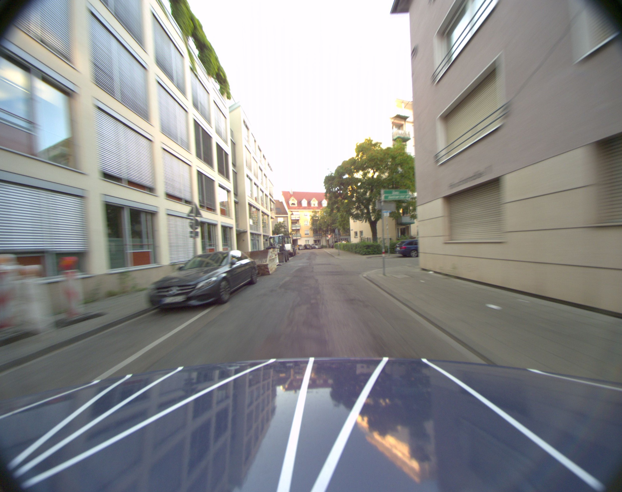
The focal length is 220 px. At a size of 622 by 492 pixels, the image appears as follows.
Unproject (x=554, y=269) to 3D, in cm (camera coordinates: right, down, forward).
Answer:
(456, 39, 410)

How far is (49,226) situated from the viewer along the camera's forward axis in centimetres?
588

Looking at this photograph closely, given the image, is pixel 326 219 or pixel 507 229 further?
pixel 326 219

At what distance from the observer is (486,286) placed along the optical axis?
5796 millimetres

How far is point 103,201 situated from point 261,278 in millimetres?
6518

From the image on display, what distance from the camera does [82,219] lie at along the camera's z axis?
22.1 feet

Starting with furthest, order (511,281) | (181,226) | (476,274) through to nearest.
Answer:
(181,226) → (476,274) → (511,281)

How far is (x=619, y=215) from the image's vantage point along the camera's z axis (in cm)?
338

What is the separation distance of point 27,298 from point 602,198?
9854 millimetres

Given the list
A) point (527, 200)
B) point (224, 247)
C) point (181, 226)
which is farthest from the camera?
point (224, 247)

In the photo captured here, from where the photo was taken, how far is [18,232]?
5.28 m

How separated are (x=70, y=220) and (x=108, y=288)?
240 cm

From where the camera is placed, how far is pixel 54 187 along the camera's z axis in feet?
19.7

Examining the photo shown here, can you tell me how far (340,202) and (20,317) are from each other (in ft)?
87.2

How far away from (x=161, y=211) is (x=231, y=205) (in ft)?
30.2

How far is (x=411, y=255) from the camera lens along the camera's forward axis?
17462 mm

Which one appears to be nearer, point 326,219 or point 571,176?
point 571,176

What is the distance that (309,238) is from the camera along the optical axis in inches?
2593

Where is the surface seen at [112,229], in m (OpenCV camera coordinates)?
(-9.10, -0.86, 9.96)

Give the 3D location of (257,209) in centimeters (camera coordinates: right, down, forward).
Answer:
(-716, -509, 2834)

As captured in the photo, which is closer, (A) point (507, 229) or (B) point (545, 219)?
(B) point (545, 219)

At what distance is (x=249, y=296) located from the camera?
7007 millimetres

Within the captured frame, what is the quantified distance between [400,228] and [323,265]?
25.7 meters
